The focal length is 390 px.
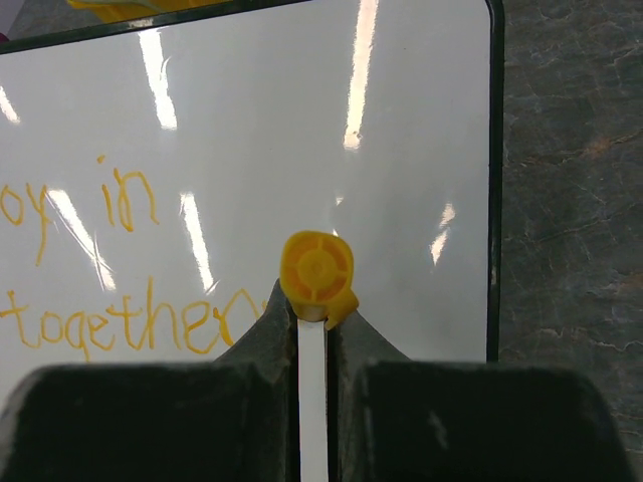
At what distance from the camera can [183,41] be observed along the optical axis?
0.194m

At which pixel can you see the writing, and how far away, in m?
[121,321], 0.250 m

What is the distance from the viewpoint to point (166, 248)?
227mm

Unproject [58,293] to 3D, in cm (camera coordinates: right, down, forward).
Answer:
(-17.0, 3.4, 25.4)

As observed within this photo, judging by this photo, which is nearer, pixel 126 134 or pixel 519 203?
pixel 126 134

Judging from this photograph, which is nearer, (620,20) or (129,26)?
(129,26)

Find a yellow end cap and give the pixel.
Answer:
(316, 271)

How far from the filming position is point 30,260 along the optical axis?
25.0 cm

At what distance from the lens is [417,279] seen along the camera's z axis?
19.9 centimetres

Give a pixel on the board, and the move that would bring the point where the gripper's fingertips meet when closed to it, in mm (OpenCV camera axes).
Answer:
(251, 121), offset (-32, -79, 48)

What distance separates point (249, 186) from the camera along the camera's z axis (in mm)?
206

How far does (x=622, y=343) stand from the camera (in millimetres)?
243

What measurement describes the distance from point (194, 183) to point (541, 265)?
23.4 centimetres

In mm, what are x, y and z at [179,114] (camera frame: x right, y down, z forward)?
(-74, -66, 205)

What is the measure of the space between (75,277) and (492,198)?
249mm

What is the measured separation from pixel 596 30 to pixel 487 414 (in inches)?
15.55

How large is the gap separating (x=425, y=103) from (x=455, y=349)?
126 mm

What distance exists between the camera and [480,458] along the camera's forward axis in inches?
1.14

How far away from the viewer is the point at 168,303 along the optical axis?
23.7 centimetres

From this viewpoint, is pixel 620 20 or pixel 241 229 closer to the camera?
pixel 241 229
